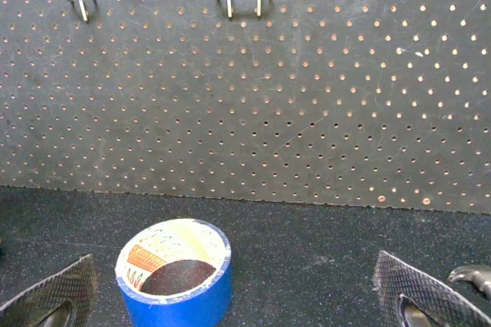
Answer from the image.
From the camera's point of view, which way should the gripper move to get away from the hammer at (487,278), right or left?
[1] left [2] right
1
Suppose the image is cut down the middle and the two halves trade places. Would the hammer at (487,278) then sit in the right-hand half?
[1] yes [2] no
2
